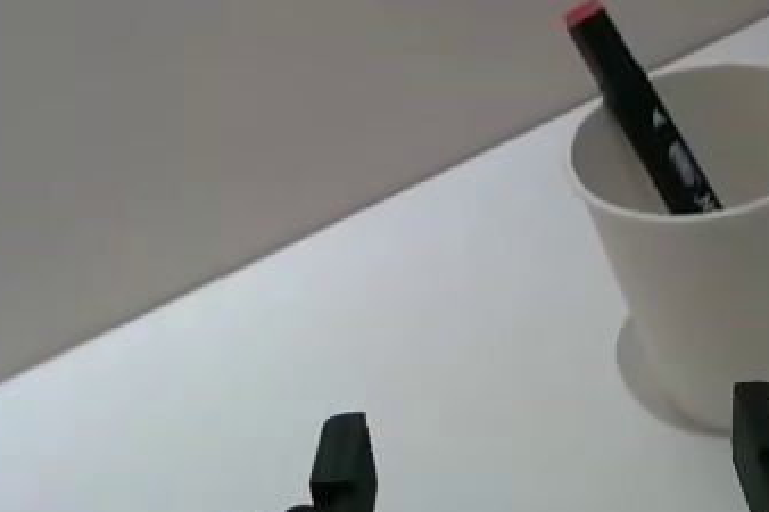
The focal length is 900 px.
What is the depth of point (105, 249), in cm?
44.4
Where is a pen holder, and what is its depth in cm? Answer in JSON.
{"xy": [726, 287], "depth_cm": 26.9}
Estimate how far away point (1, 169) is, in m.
0.407
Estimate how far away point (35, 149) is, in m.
0.410
